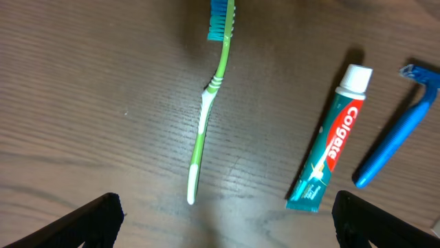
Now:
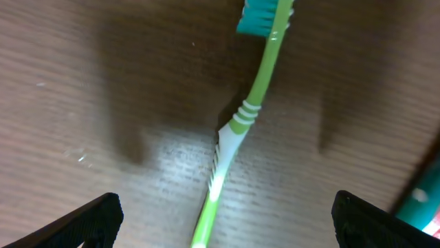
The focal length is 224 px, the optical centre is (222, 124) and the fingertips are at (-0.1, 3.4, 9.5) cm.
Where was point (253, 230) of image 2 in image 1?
[228, 158]
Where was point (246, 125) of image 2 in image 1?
[216, 88]
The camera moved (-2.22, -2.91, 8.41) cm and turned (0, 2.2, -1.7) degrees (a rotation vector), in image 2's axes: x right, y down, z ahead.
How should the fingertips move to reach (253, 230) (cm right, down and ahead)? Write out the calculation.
In image 1: (228, 158)
Lens distortion: small
Without the rotation = (228, 158) rotated by (0, -2.2, 1.7) degrees = (218, 158)
Parallax in y = 158 - 230 = -72 px
Pixels from centre = 158 - 124 = 34 px
Depth = (focal length * move down - pixels from centre * move ahead) / parallax = (224 * (-2.91) - 34 * 8.41) / (-72) = (-651.84 - 285.94) / (-72) = -937.78 / (-72) = 13.0 cm
Right of the camera = (x - centre x) * depth / focal length = (253 - 222) * 13.0 / 224 = 1.8 cm
Down from the camera = (y - centre y) * depth / focal length = (230 - 124) * 13.0 / 224 = 6.2 cm
From the fingertips = (right, down, depth) - fingertips = (1.8, 6.2, 13.0) - (-0.1, 3.4, 9.5) = (1.9, 2.8, 3.5) cm
Between the fingers? no
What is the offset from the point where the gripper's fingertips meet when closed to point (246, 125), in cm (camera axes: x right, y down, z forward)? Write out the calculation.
In image 1: (216, 88)
Lens distortion: small
Without the rotation = (216, 88) rotated by (0, -2.2, 1.7) degrees = (208, 88)
Parallax in x = 208 - 246 = -38 px
Pixels from centre = 208 - 222 = -14 px
Depth = (focal length * move right - pixels from centre * move ahead) / parallax = (224 * (-2.22) - (-14) * 8.41) / (-38) = (-497.28 - (-117.74)) / (-38) = -379.54 / (-38) = 10.0 cm
Right of the camera = (x - centre x) * depth / focal length = (246 - 222) * 10.0 / 224 = 1.1 cm
Down from the camera = (y - centre y) * depth / focal length = (125 - 124) * 10.0 / 224 = 0.0 cm
From the fingertips = (right, down, depth) - fingertips = (1.1, 0.0, 10.0) - (-0.1, 3.4, 9.5) = (1.2, -3.4, 0.5) cm
Between the fingers? no
